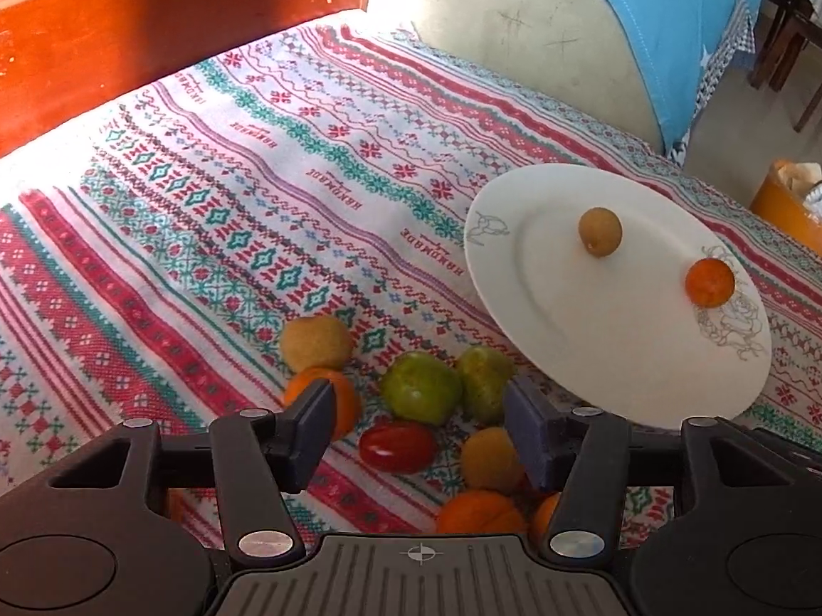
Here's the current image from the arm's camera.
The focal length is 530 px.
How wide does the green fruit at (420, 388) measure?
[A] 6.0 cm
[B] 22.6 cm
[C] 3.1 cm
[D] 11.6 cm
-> [C] 3.1 cm
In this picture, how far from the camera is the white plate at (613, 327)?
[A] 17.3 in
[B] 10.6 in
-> [B] 10.6 in
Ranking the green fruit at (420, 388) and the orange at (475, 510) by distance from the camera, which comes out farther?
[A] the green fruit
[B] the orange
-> [A] the green fruit
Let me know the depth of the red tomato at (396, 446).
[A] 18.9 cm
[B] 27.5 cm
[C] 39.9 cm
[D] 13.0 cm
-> [A] 18.9 cm
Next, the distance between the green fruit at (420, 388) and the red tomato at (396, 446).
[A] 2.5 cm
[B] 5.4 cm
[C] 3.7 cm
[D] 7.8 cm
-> [A] 2.5 cm
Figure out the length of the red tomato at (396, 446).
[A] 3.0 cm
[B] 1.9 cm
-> [A] 3.0 cm
